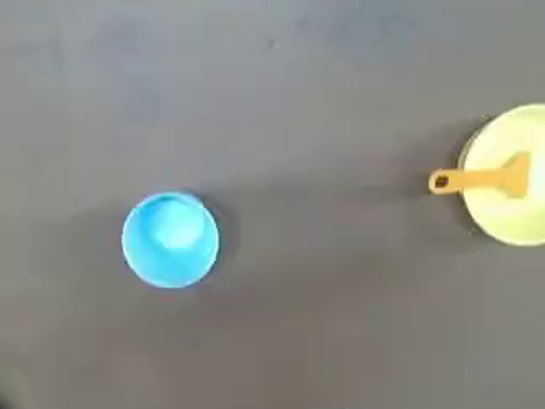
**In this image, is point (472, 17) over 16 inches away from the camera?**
yes

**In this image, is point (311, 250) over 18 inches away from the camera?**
yes

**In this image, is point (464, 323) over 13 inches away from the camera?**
yes

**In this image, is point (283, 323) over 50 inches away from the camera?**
no

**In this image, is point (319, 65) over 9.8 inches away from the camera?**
yes

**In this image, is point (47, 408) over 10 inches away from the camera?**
yes

